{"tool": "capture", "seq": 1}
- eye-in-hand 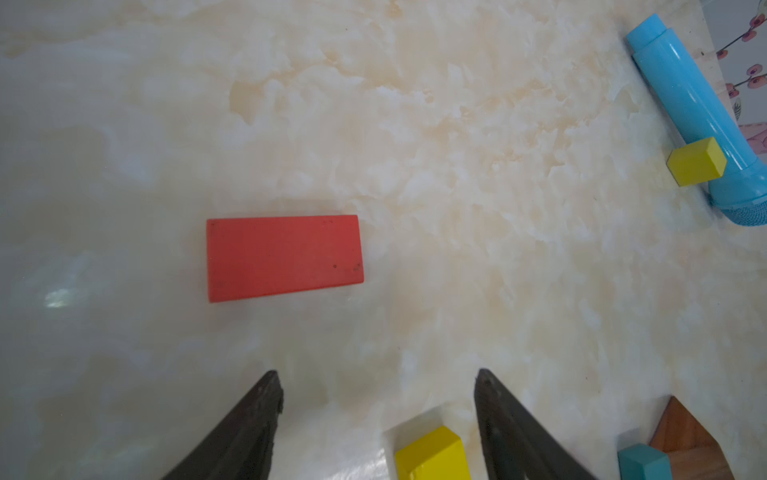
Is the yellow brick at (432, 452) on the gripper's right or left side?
right
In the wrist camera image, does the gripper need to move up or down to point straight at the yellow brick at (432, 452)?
down
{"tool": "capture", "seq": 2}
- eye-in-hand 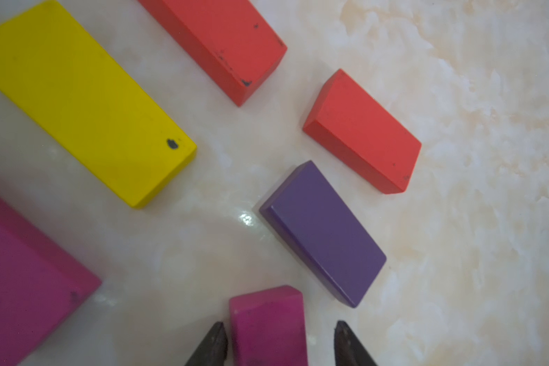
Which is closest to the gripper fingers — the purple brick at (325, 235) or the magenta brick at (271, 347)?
the magenta brick
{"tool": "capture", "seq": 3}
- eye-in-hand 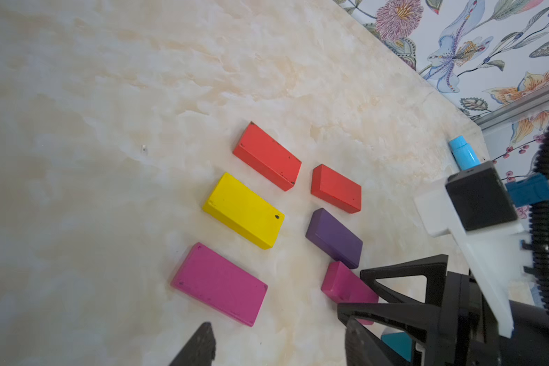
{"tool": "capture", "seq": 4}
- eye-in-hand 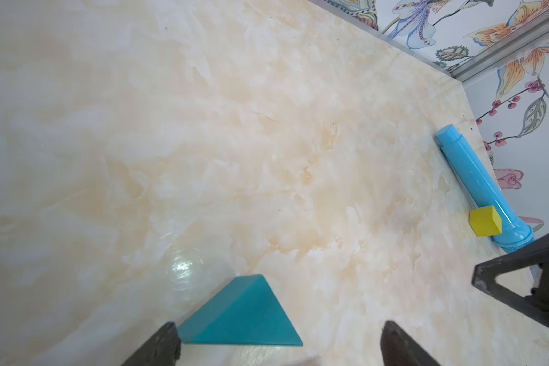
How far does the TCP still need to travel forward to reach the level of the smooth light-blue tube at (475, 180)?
about 26.7 centimeters
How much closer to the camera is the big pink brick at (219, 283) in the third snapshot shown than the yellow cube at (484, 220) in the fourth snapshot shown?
19.0 centimeters
